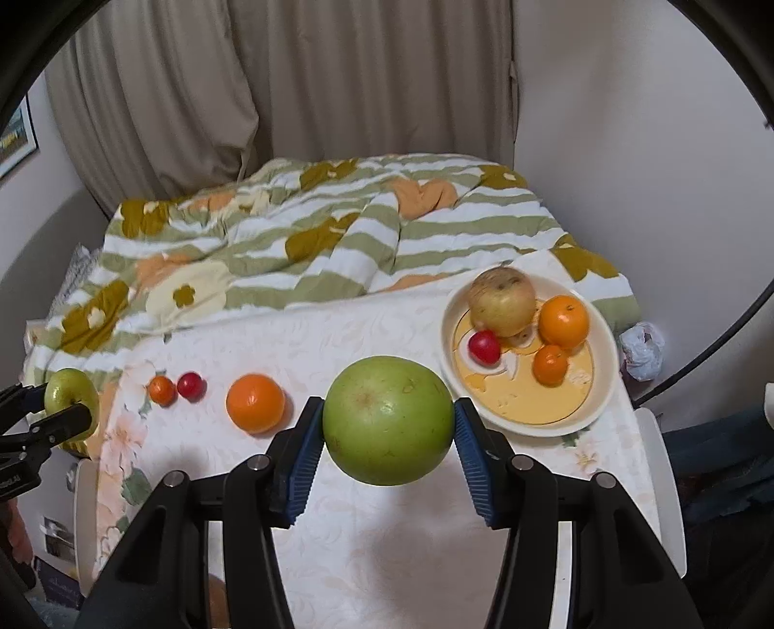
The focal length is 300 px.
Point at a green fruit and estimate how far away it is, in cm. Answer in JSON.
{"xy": [388, 411], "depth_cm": 9.5}
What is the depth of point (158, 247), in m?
0.745
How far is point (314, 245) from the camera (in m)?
0.691
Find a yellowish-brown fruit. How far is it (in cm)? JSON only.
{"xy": [501, 298], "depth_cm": 26.0}
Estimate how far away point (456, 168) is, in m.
0.954
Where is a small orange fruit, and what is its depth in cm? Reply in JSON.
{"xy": [256, 398], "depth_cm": 24.0}
